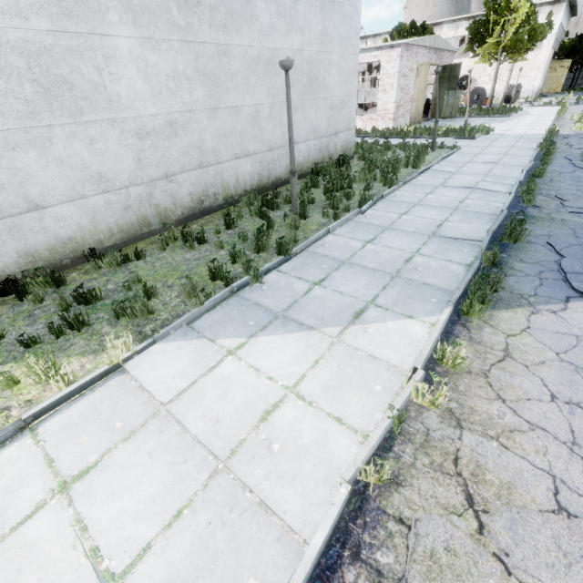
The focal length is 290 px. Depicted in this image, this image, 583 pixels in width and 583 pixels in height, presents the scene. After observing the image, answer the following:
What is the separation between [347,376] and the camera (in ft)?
11.2

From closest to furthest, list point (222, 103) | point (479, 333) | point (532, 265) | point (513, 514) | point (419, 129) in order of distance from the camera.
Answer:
point (513, 514) → point (479, 333) → point (532, 265) → point (222, 103) → point (419, 129)

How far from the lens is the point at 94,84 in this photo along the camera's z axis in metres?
5.64

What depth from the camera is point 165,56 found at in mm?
6445

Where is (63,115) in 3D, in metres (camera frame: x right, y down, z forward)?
(-4.25, -3.28, 5.43)

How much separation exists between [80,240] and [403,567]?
7418mm

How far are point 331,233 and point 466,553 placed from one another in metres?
5.81

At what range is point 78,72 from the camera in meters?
5.41

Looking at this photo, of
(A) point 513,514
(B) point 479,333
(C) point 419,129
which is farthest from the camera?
(C) point 419,129

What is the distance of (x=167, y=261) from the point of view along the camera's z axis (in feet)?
20.4

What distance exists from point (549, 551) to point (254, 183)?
32.0 ft

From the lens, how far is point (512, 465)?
2525 mm

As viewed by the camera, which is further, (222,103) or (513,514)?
(222,103)

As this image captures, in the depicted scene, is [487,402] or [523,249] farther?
[523,249]

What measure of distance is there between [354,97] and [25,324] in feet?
45.3

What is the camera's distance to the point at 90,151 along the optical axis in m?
5.92

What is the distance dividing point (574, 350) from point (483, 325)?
953mm

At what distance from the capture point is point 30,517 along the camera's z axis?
244 centimetres

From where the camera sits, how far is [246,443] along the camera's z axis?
284 cm

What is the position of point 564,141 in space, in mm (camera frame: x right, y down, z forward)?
(13271, -7289, 14180)

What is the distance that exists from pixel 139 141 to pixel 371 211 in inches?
231

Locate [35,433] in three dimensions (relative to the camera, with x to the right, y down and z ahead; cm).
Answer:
(-271, 150, 308)

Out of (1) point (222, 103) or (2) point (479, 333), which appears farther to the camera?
(1) point (222, 103)
